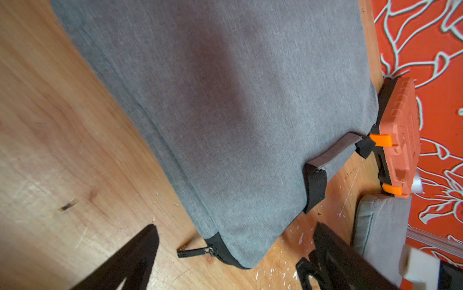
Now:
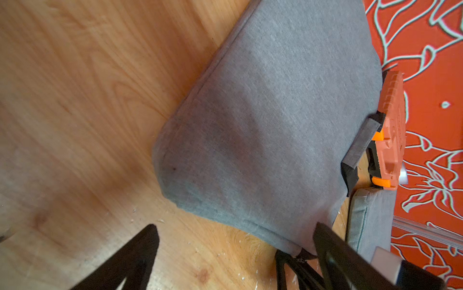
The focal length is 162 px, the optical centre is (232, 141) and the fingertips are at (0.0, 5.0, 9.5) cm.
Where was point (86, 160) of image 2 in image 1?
[124, 153]
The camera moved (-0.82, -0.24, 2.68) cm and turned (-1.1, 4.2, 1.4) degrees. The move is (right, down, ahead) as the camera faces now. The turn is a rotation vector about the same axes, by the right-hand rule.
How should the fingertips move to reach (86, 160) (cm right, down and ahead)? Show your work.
Same point in image 1: (124, 153)
Lens distortion: small
Without the rotation = (124, 153) rotated by (1.1, -4.2, -1.4) degrees = (106, 153)
Disparity in x = 106 - 86 = 20 px
Pixels from centre = 106 - 232 = -126 px
Depth = (focal length * move right - pixels from centre * move ahead) / disparity = (162 * (-0.82) - (-126) * 2.68) / 20 = (-132.84 - (-337.68)) / 20 = 204.84 / 20 = 10.2 cm
Right of the camera = (x - centre x) * depth / focal length = (86 - 232) * 10.2 / 162 = -9.2 cm
Down from the camera = (y - centre y) * depth / focal length = (160 - 141) * 10.2 / 162 = 1.2 cm
From the fingertips = (right, down, depth) - fingertips = (-9.2, 1.2, 10.2) - (0.0, 5.0, 9.5) = (-9.2, -3.8, 0.7) cm
Would closing now pinch that exact spot? no
